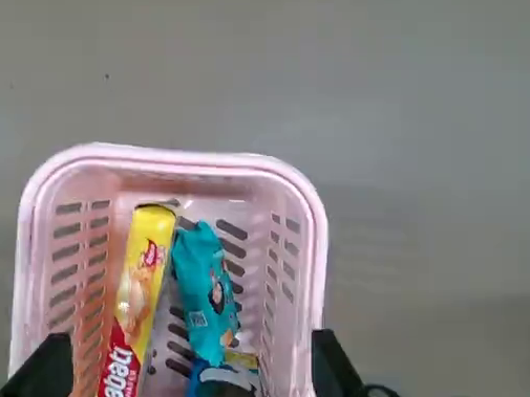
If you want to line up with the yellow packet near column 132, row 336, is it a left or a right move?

That's left.

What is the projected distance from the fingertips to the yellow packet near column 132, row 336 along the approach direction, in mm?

151 mm in the pointing direction.

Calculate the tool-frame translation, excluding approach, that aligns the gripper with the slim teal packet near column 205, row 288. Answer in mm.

Aligning the claw with the slim teal packet near column 205, row 288 in the end effector's frame takes 3 mm left and 55 mm down.

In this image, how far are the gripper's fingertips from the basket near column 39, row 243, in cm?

The fingertips are 15.8 cm from the basket near column 39, row 243.

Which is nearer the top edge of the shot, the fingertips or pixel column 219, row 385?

The fingertips are nearer the top of the shot than pixel column 219, row 385.

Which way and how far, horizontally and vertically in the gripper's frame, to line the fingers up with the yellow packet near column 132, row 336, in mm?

Aligning the claw with the yellow packet near column 132, row 336 in gripper coordinates takes 58 mm left and 77 mm down.

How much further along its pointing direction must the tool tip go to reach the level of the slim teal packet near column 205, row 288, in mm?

The slim teal packet near column 205, row 288 is 200 mm ahead.

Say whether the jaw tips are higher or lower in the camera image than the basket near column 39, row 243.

In the camera image, the jaw tips appear lower than the basket near column 39, row 243.

